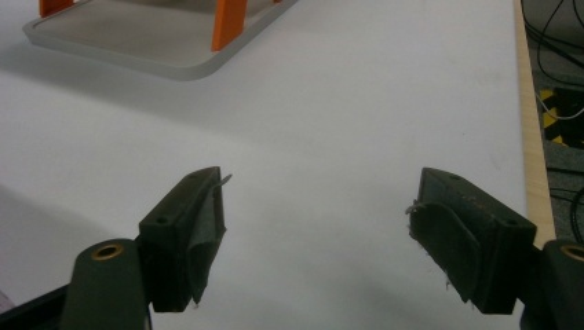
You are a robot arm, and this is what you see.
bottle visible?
no
Can the camera see the wooden strip right now?
yes
